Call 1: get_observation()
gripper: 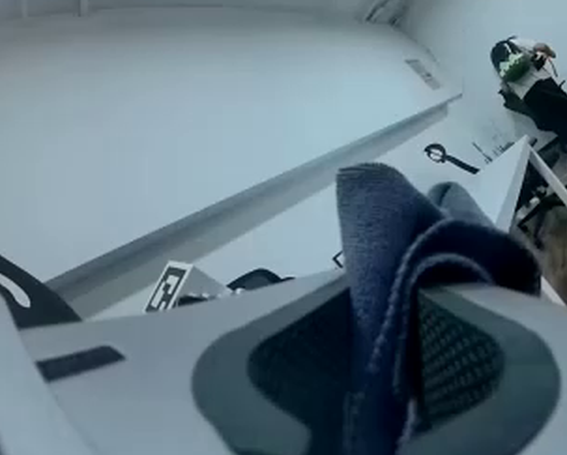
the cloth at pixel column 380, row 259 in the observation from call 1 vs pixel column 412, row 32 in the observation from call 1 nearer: the cloth at pixel column 380, row 259 in the observation from call 1
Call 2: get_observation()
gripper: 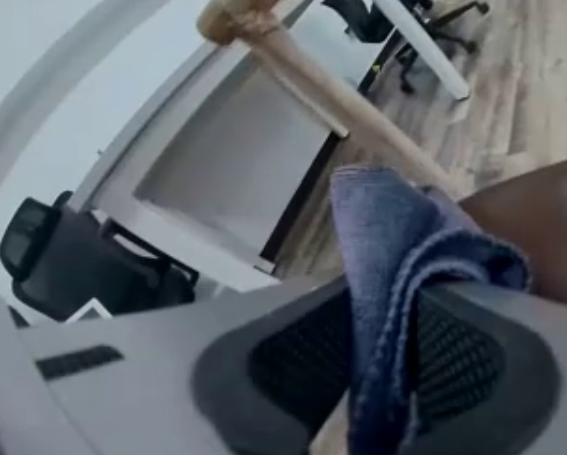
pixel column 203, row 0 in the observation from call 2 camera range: 1.34 m
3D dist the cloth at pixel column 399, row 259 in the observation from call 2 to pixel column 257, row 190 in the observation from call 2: 1.53 m
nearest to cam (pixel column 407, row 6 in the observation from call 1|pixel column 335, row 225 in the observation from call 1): pixel column 335, row 225 in the observation from call 1
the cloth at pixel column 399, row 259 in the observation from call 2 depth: 0.09 m
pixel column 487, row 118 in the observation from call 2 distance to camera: 0.71 m
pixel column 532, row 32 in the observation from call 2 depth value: 0.61 m
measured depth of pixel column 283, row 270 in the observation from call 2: 1.51 m
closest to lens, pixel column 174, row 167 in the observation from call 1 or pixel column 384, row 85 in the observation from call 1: pixel column 174, row 167 in the observation from call 1
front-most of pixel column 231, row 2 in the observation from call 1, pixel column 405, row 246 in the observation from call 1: pixel column 405, row 246 in the observation from call 1
